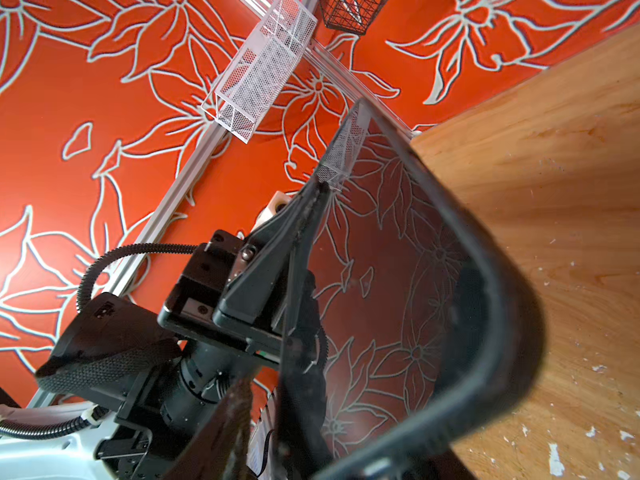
Check if the point at <22, 365> is closer to camera than the point at <169, 307>. Answer yes or no.
No.

Can you estimate how far the point at <475, 455> is from the point at <238, 177> (cm)? Just the number.
61.2

Would the point at <475, 455> be more than 50 centimeters from the camera in this shot? Answer yes or no.
No.

Estimate depth: the point at <238, 177>. [cm] Just the number.
64.3

Is the point at <539, 227> more in the foreground than the point at <268, 251>? Answer yes or no.
No.

Tell me if the point at <89, 43> is nearer to the camera than 20 centimeters. Answer yes or no.
No.

If you measured straight from the point at <268, 251> to the point at <169, 307> with a ruler, what would you get (cm)? Just the number.
6.1

